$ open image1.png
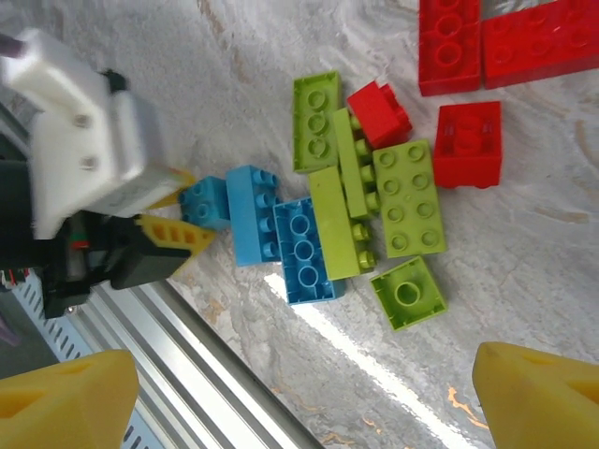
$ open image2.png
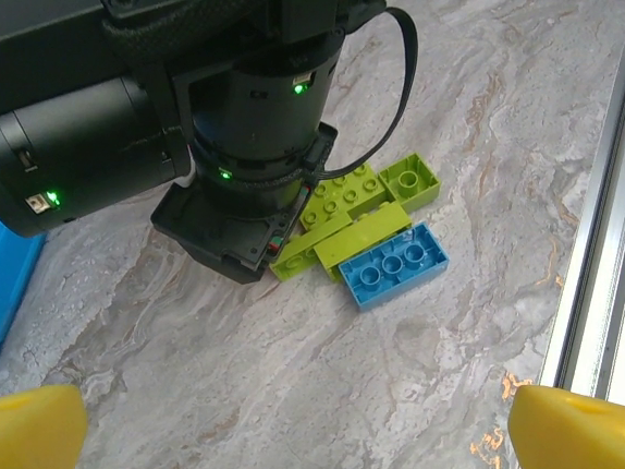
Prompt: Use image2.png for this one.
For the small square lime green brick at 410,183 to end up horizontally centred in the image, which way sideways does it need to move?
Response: Left.

